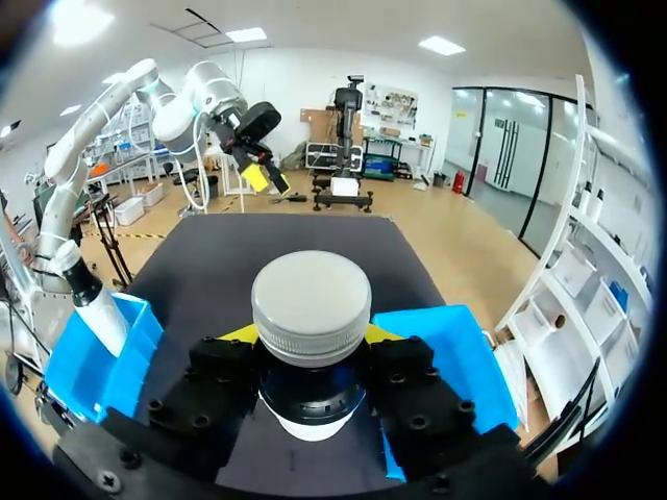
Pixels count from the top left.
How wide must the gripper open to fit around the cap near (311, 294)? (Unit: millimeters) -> My estimate is 43mm.
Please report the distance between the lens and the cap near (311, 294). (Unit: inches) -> Estimated at 3.1in.
